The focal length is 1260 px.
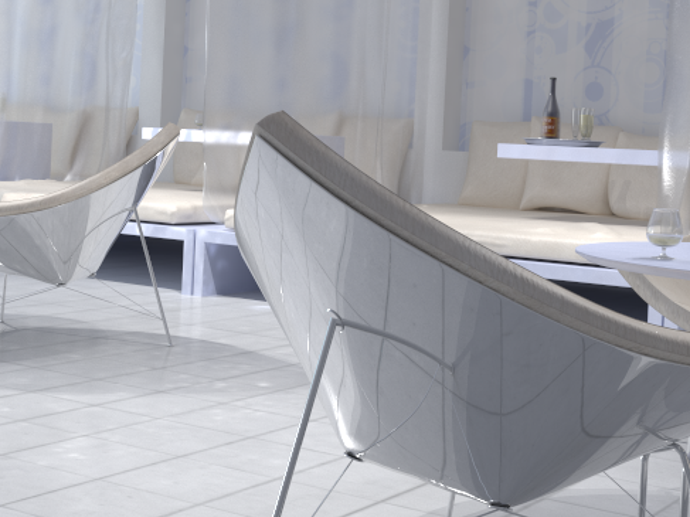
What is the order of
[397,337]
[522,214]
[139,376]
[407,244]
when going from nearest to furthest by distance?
[407,244], [397,337], [139,376], [522,214]

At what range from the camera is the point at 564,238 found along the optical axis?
4.71 m

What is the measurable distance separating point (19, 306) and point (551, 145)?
7.89 ft

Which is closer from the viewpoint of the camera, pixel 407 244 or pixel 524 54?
pixel 407 244

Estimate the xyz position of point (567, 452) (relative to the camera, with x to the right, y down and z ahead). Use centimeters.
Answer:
(30, 26, 173)

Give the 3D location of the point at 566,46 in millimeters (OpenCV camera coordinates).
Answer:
(1251, -1202, 6995)

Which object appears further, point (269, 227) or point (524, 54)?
point (524, 54)

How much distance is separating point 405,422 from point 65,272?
252 centimetres

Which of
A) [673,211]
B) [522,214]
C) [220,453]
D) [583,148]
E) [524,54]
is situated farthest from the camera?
[524,54]

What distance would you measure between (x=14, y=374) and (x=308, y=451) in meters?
1.17

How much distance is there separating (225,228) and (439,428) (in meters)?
4.07

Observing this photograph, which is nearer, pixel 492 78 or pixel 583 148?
pixel 583 148

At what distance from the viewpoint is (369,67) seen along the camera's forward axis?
6.70 metres

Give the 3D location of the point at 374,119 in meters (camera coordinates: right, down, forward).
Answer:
(0.16, -0.75, 6.78)

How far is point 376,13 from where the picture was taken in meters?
6.76

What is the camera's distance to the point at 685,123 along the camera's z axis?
449 centimetres

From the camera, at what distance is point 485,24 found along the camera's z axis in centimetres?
728

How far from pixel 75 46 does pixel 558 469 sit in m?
6.71

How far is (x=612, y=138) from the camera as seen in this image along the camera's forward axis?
661 centimetres

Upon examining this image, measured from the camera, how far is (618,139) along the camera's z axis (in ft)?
21.5

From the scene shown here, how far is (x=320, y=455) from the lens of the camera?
2928mm

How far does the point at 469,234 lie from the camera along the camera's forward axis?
492 cm

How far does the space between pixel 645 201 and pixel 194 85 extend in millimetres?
3533
